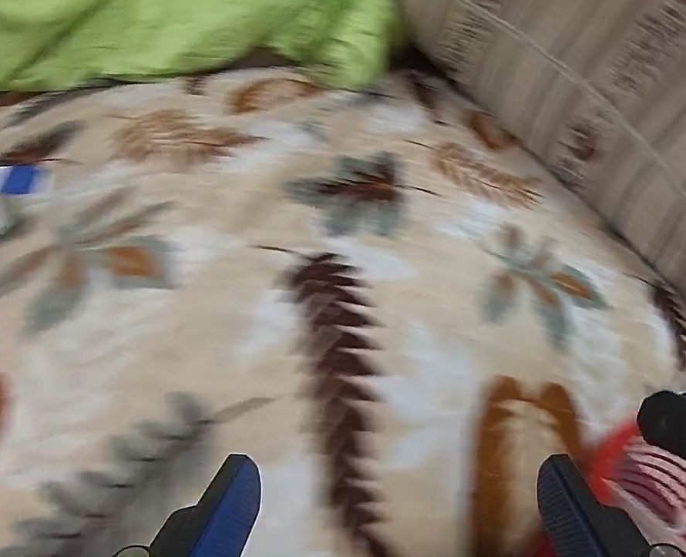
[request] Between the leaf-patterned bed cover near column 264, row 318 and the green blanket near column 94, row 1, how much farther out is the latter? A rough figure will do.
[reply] Depth difference is 8in.
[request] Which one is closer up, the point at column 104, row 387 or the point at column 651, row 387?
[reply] It's the point at column 104, row 387.
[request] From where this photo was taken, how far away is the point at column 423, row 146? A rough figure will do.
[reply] 22in, roughly.
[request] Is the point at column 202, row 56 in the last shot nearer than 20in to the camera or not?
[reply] no
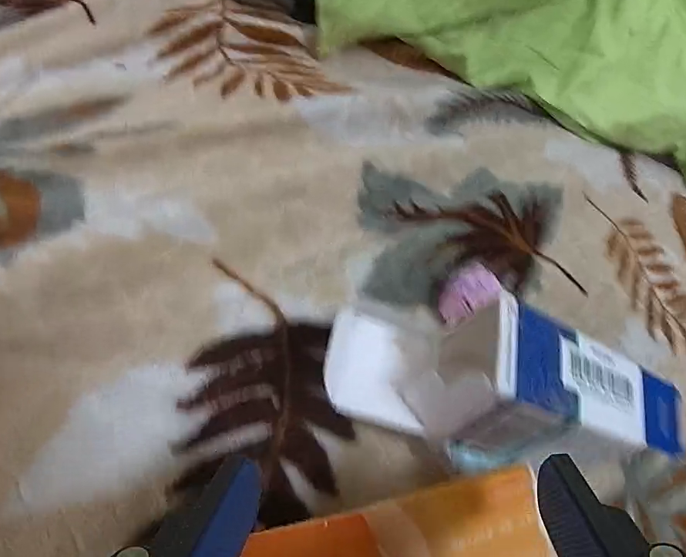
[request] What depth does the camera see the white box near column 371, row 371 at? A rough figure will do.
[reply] Approximately 6in.
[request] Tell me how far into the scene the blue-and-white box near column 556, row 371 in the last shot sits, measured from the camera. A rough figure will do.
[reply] It's 5in away.
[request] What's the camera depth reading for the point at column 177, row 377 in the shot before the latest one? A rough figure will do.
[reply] Maybe 10in.
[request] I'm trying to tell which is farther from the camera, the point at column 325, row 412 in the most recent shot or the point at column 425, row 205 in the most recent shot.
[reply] Looks like the point at column 425, row 205 in the most recent shot.
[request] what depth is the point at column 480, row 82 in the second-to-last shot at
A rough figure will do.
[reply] Somewhere near 26in.
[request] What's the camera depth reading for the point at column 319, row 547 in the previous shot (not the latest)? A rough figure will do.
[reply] It's 8in away.
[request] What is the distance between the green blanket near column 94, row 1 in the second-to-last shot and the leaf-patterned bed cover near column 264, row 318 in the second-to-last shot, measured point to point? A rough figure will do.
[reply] The distance is about 21in.
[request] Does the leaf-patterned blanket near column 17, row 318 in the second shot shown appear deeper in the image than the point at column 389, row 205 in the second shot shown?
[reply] no
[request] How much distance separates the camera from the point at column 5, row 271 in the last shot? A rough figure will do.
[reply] Estimated at 5in.
